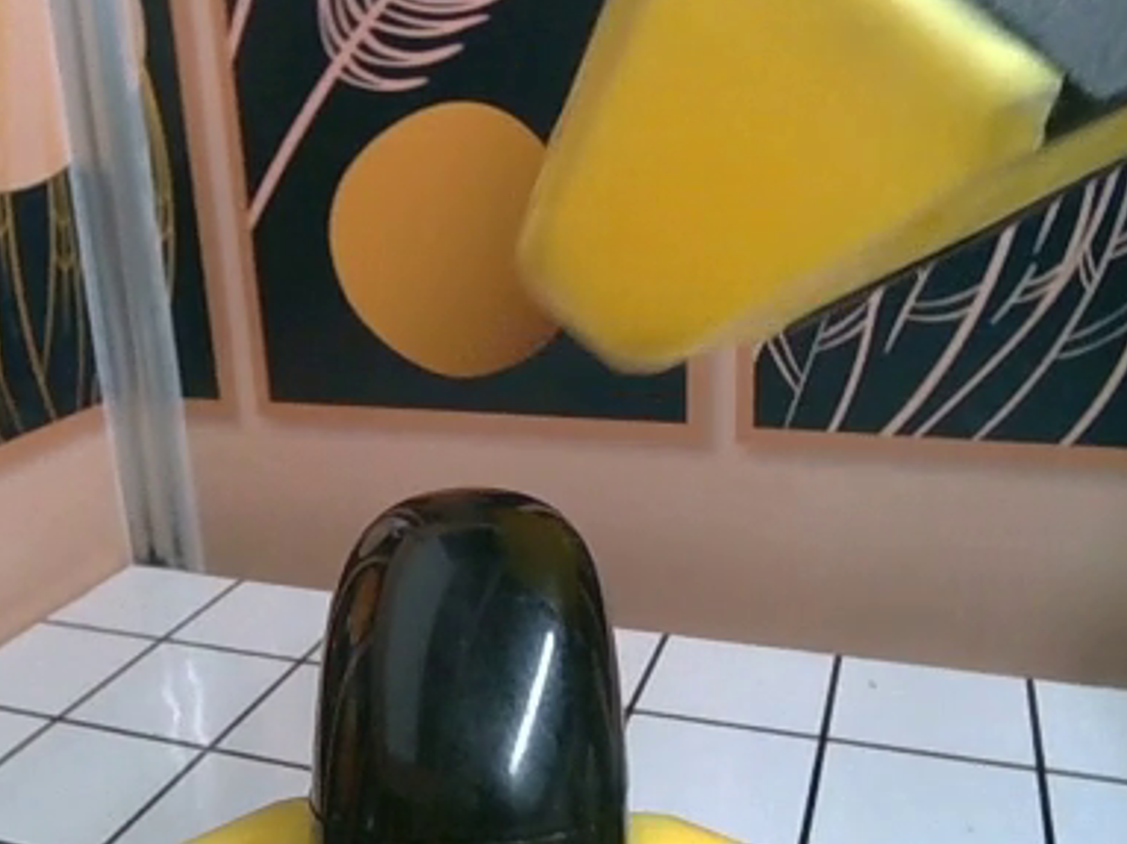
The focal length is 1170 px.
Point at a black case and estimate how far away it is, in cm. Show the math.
Position in the image: (469, 801)
Opposite edges: (313, 819), (628, 819)
Apparent size = 628 - 313 = 315 px
Actual size ≈ 1.9 cm
Distance = focal length × actual size / apparent size = 1170 × 1.9 / 315 = 7.1 cm
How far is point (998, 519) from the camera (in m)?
0.686
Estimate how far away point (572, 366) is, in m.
0.760
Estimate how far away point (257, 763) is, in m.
0.595
